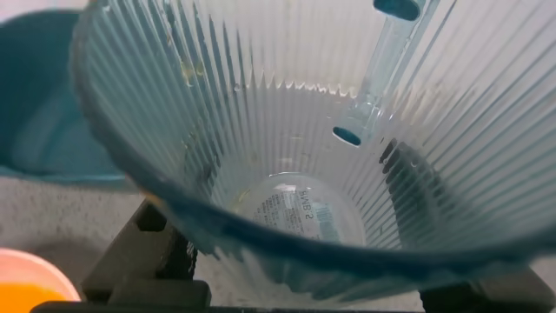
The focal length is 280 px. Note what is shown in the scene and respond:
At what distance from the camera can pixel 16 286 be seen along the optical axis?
0.631ft

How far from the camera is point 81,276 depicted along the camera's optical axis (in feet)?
0.778

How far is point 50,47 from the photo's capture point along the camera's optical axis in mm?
308

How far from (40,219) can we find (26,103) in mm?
131

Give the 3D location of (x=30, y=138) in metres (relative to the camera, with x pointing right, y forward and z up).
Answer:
(-0.255, 0.290, 0.022)

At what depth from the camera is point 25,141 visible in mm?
285

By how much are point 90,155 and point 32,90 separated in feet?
0.308

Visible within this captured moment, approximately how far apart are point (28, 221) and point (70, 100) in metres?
0.150

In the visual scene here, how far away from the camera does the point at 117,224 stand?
269 millimetres

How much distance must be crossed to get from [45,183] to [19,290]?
11.6 cm

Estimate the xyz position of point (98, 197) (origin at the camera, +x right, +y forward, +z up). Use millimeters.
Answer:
(-176, 278, -38)

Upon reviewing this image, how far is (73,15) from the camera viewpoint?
310 millimetres

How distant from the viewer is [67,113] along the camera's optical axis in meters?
0.321

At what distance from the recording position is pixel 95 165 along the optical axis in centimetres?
29.6
